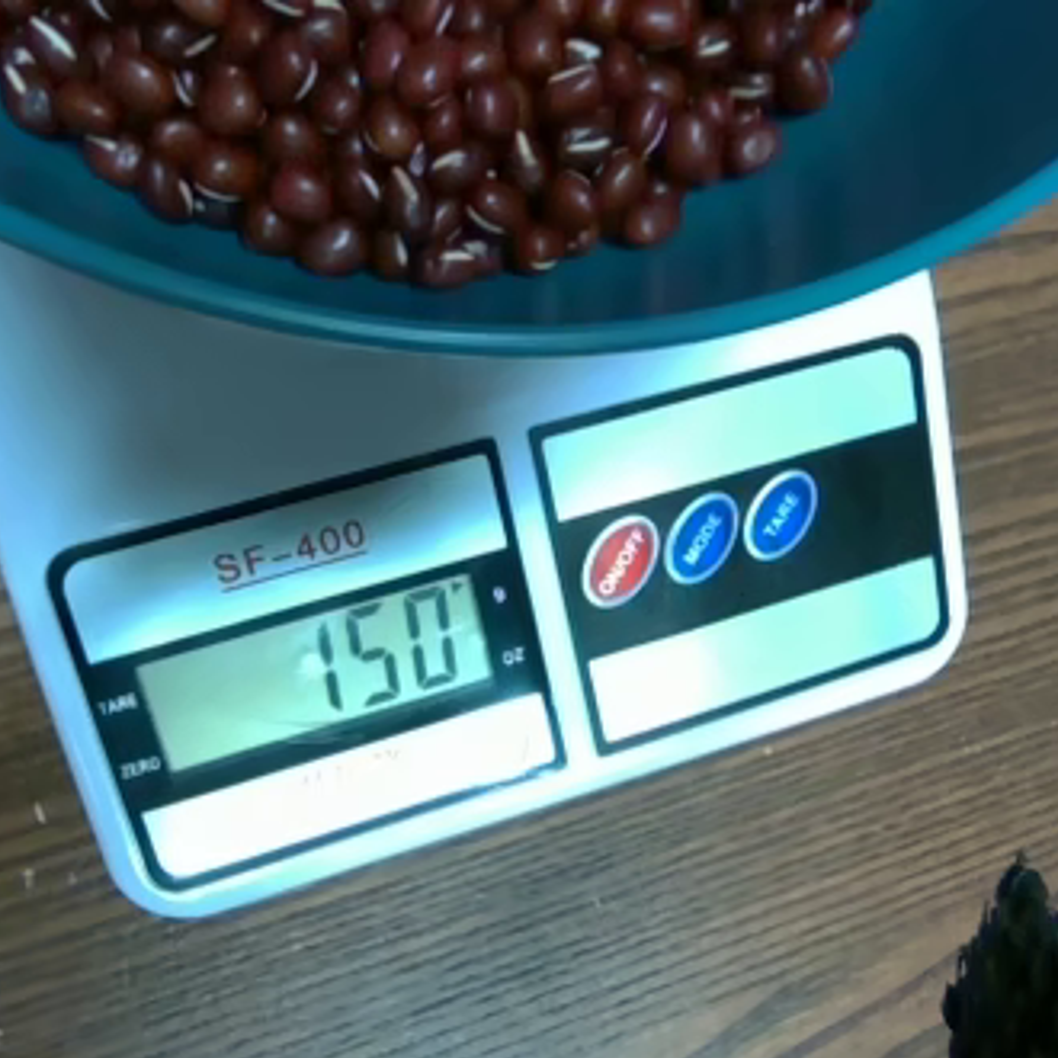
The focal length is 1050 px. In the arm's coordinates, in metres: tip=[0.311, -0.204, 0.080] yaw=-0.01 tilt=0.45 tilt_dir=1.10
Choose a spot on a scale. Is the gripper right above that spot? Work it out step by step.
Scale: pixel (428, 806)
Where the gripper would land: (389, 766)
Error right in the image ≈ 0.007 m
Error up in the image ≈ -0.007 m
Image right, in the arm's axes = (cos(yaw), sin(yaw)) = (cos(-0.01), sin(-0.01)) = (1.000, -0.010)
Image up, in the arm's axes = (-sin(yaw), cos(yaw)) = (0.010, 1.000)
Move = error right × image right + error up × image up = 0.007 × (1.000, -0.010) + (-0.007) × (0.010, 1.000) = (0.007, -0.007) m
Goal = tip + move = (0.311, -0.204) + (0.007, -0.007) = (0.318, -0.211) m
Length of the move = √(0.007² + (-0.007)²) = 0.010 m
Lined up (within 0.02 m)? 0.010 < 0.02, so yes
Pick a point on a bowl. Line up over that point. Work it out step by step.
Bowl: pixel (1001, 161)
Where the gripper would land: (389, 766)
Error right in the image ≈ 0.049 m
Error up in the image ≈ 0.073 m
Image right, in the arm's axes = (cos(yaw), sin(yaw)) = (cos(-0.01), sin(-0.01)) = (1.000, -0.010)
Image up, in the arm's axes = (-sin(yaw), cos(yaw)) = (0.010, 1.000)
Move = error right × image right + error up × image up = 0.049 × (1.000, -0.010) + 0.073 × (0.010, 1.000) = (0.050, 0.073) m
Goal = tip + move = (0.311, -0.204) + (0.050, 0.073) = (0.361, -0.131) m
Length of the move = √(0.050² + 0.073²) = 0.088 m
Lined up to begin with (within 0.02 m)? 0.088 ≥ 0.02, so no
